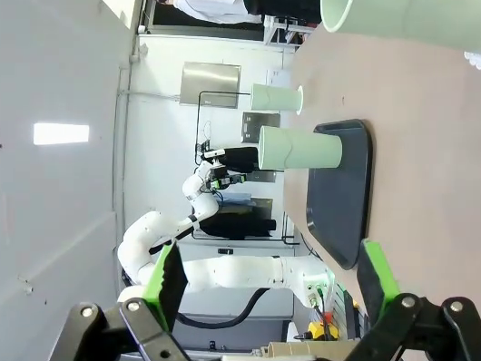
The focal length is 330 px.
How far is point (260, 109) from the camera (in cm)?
101.3
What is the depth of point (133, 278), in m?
1.016
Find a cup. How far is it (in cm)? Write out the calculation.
Position in the image: (285, 149)
Edges: (259, 147), (341, 147)
Size in pixels = 341 - 259 = 82 px
True size ≈ 16.4 cm
Depth = focal length × true size / size in pixels = 330 × 16.4 / 82 = 66.0 cm
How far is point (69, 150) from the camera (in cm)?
282.9
